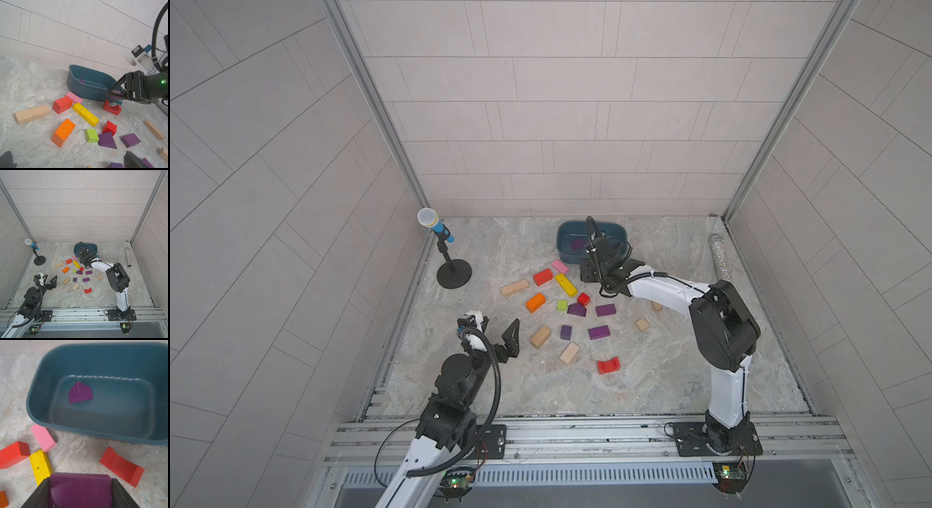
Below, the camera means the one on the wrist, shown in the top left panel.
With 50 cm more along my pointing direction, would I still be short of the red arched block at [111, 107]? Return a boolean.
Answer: False
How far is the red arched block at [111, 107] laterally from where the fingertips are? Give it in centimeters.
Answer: 17.5 right
